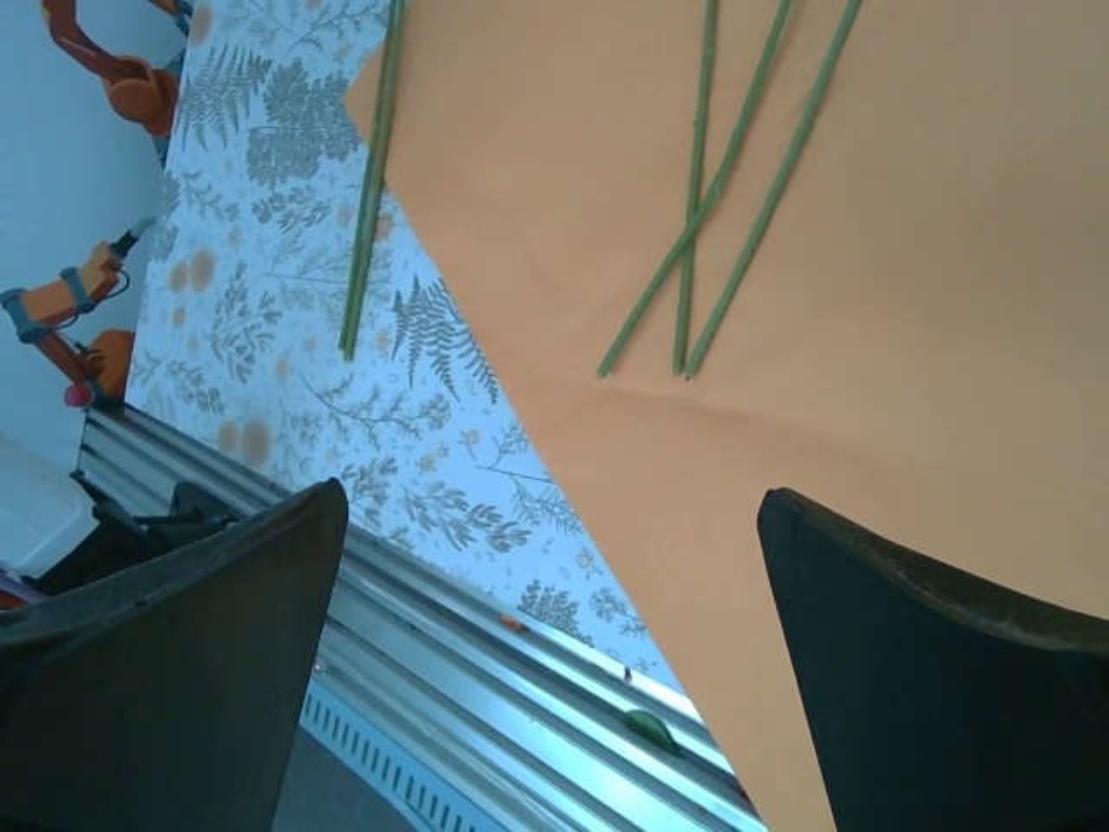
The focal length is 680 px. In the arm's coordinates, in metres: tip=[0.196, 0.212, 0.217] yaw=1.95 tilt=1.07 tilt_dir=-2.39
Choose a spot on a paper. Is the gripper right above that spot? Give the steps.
Paper: pixel (903, 371)
Going straight down, the gripper lands at: (802, 487)
Error right in the image ≈ 0.045 m
Error up in the image ≈ 0.051 m
Image right, in the arm's axes = (cos(yaw), sin(yaw)) = (cos(1.95), sin(1.95)) = (-0.370, 0.929)
Image up, in the arm's axes = (-sin(yaw), cos(yaw)) = (-0.929, -0.370)
Move = error right × image right + error up × image up = 0.045 × (-0.370, 0.929) + 0.051 × (-0.929, -0.370) = (-0.064, 0.023) m
Goal = tip + move = (0.196, 0.212) + (-0.064, 0.023) = (0.132, 0.235) m
Distance to move = √((-0.064)² + 0.023²) = 0.068 m
Lined up (within 0.02 m)? 0.068 ≥ 0.02, so no
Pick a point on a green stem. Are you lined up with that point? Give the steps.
Green stem: pixel (806, 122)
Going straight down, the gripper lands at: (802, 487)
Error right in the image ≈ 0.010 m
Error up in the image ≈ 0.173 m
Image right, in the arm's axes = (cos(yaw), sin(yaw)) = (cos(1.95), sin(1.95)) = (-0.370, 0.929)
Image up, in the arm's axes = (-sin(yaw), cos(yaw)) = (-0.929, -0.370)
Move = error right × image right + error up × image up = 0.010 × (-0.370, 0.929) + 0.173 × (-0.929, -0.370) = (-0.164, -0.055) m
Goal = tip + move = (0.196, 0.212) + (-0.164, -0.055) = (0.032, 0.157) m
Distance to move = √((-0.164)² + (-0.055)²) = 0.173 m
Lined up (within 0.02 m)? 0.173 ≥ 0.02, so no
